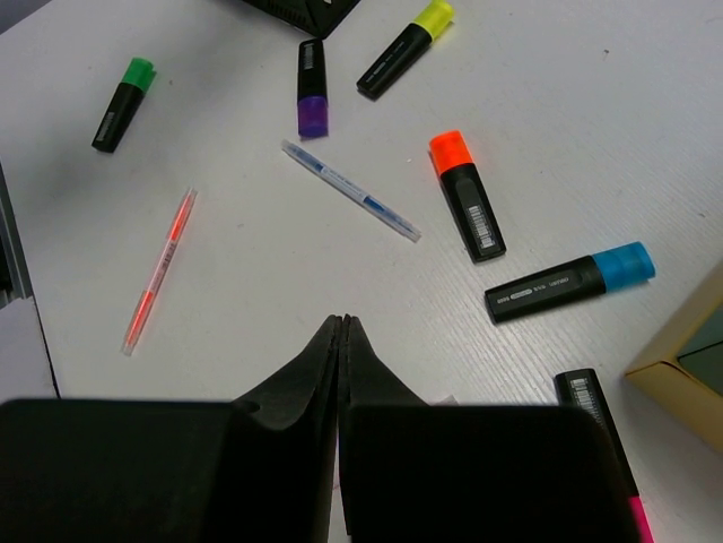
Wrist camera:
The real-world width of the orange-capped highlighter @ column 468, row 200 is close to 2.7 centimeters.
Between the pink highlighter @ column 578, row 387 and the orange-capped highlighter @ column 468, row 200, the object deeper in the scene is the orange-capped highlighter.
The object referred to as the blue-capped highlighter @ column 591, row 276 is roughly 10.7 centimeters long.
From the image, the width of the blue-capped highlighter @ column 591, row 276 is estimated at 2.6 centimeters.
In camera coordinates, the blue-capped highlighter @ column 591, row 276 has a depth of 28.5 centimeters.
